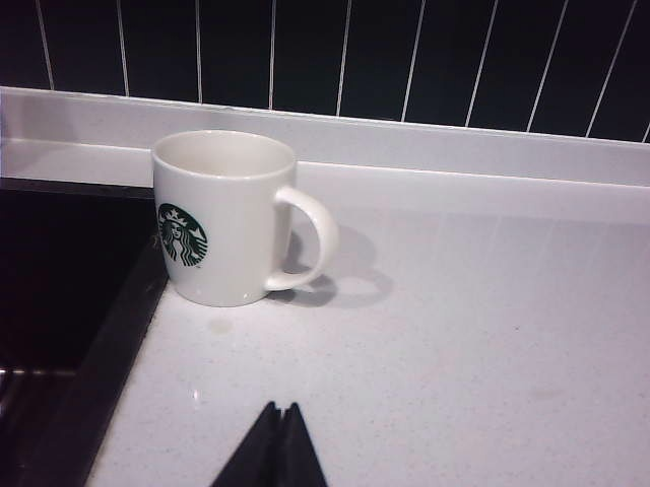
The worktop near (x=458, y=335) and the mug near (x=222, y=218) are 162mm apart.
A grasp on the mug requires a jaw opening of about 97mm.
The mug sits 262mm from the camera.
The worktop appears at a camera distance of 293mm.
